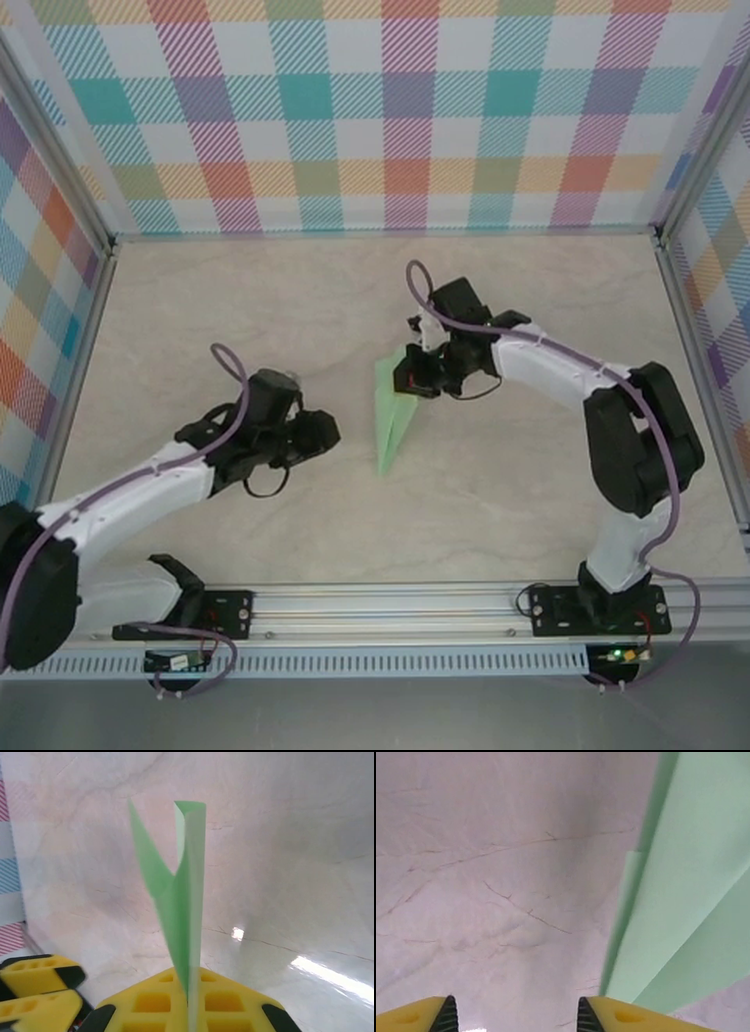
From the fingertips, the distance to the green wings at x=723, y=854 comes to 11 cm.
